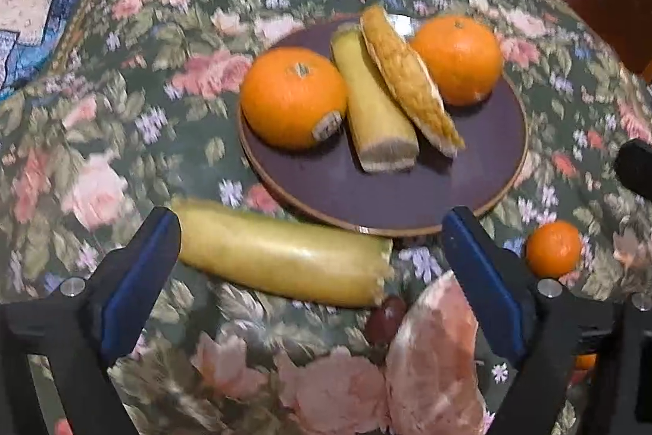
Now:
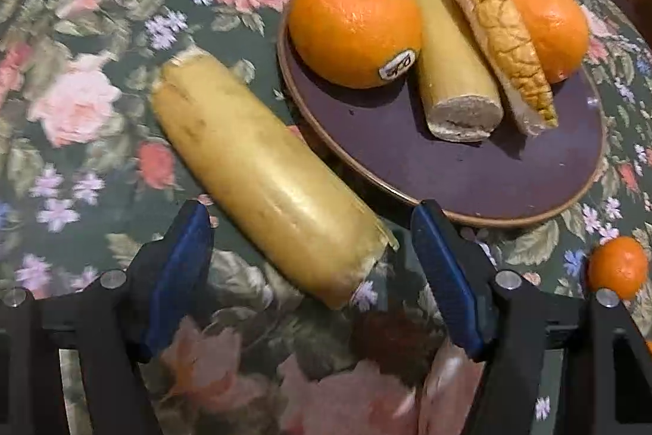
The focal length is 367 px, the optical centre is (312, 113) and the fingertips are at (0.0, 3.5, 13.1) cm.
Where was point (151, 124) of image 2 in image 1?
[155, 201]
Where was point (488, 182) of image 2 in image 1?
[423, 198]
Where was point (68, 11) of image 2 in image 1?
[71, 120]
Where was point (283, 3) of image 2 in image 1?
[239, 85]
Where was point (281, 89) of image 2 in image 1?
[246, 159]
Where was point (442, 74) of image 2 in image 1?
[364, 124]
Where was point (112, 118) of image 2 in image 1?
[125, 201]
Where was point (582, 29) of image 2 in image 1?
[490, 52]
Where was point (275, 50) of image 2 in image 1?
[237, 129]
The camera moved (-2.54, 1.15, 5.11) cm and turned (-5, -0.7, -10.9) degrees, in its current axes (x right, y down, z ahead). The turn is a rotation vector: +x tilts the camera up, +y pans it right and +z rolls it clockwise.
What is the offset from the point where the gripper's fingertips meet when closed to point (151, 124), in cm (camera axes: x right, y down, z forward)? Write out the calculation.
Match in image 1: (155, 201)
Lens distortion: too large to triangulate
Depth: about 14.5 cm
Right of the camera: about -6.8 cm
Down from the camera: about 0.5 cm
Offset = (right, down, depth) - fingertips = (-6.8, 0.5, 14.5) - (0.0, 3.5, 13.1) = (-6.8, -3.0, 1.4) cm
Between the fingers? no
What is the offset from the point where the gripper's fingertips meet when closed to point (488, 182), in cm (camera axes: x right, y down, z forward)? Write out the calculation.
Match in image 1: (423, 198)
Lens distortion: too large to triangulate
Depth: about 15.0 cm
Right of the camera: about 7.9 cm
Down from the camera: about 3.1 cm
Offset = (right, down, depth) - fingertips = (7.9, 3.1, 15.0) - (0.0, 3.5, 13.1) = (7.9, -0.4, 1.9) cm
Between the fingers? no
